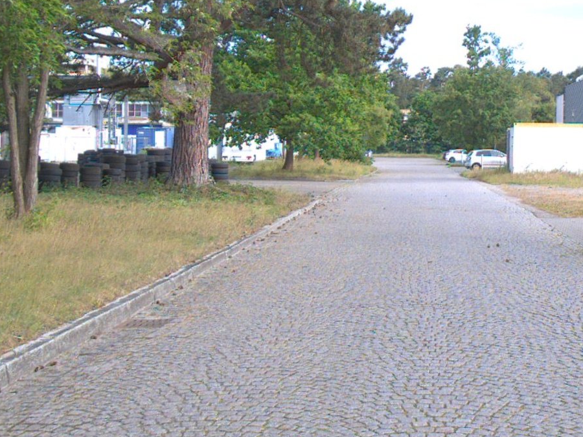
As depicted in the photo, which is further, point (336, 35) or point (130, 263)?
point (336, 35)

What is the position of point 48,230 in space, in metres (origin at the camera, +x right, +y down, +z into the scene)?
(-3.53, 0.16, 15.83)

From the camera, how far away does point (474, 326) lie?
936 cm

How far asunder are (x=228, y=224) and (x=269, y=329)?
9.40m

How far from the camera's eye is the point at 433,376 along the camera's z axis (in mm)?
7406

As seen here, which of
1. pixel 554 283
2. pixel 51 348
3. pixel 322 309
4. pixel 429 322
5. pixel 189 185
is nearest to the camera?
pixel 51 348

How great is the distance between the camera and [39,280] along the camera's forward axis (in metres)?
10.7

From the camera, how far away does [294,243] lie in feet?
61.4

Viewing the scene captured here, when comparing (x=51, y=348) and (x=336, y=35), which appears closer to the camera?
(x=51, y=348)

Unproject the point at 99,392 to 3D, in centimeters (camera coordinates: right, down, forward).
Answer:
(-126, 109, 719)

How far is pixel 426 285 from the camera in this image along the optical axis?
1240cm

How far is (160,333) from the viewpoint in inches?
380

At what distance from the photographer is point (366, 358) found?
8.07 m

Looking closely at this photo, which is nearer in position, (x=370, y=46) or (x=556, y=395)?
(x=556, y=395)

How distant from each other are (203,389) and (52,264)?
17.8 ft

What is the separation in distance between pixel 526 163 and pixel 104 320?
43857 mm

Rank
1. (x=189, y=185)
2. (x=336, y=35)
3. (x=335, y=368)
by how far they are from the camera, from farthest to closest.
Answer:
(x=336, y=35) → (x=189, y=185) → (x=335, y=368)

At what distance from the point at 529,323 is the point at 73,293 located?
4304 mm

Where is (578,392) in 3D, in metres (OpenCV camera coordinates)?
(1.93, 1.12, 6.95)

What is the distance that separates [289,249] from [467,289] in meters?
5.74

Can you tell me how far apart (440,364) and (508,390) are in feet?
3.02

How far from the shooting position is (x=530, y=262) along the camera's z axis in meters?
15.1

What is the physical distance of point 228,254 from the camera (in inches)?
630
